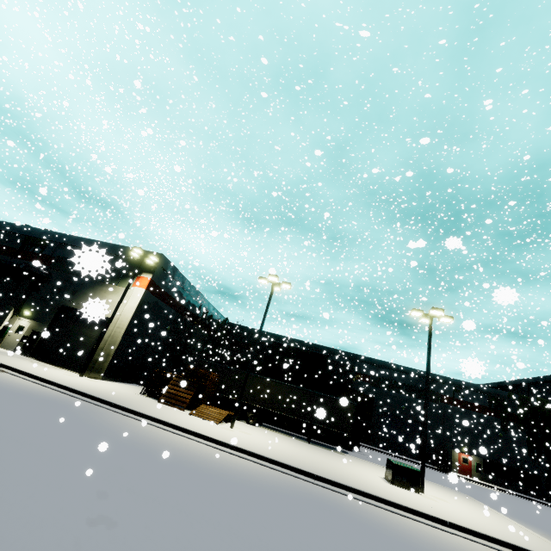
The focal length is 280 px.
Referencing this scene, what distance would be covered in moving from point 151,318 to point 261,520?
71.2 ft

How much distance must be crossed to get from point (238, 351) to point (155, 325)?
735 inches

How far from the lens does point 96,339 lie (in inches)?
878

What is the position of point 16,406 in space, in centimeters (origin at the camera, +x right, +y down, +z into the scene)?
(-885, 449, 942)

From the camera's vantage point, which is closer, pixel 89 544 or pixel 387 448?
pixel 89 544

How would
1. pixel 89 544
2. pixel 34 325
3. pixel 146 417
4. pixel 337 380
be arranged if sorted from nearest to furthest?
pixel 89 544
pixel 146 417
pixel 34 325
pixel 337 380

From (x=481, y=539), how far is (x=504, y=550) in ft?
2.14

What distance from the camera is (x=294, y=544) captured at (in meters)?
5.86

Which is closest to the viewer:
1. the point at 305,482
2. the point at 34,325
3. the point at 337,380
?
the point at 305,482

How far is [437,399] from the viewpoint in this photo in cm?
3672

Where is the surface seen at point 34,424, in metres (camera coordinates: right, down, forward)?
(-7.25, 4.48, 8.30)

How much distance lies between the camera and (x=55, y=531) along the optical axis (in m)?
4.12

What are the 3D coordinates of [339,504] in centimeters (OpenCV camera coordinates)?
(217, 776, 932)

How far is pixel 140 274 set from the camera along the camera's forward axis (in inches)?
950

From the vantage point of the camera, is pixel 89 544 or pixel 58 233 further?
pixel 58 233

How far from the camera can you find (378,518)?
912 centimetres

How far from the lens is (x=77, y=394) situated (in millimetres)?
13836

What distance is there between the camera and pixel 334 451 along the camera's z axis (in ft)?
65.8

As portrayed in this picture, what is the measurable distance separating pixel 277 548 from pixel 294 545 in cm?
55

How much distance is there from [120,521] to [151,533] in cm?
61

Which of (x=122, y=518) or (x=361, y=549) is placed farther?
(x=361, y=549)

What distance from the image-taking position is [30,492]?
4.88m

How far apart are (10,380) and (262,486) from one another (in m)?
12.8
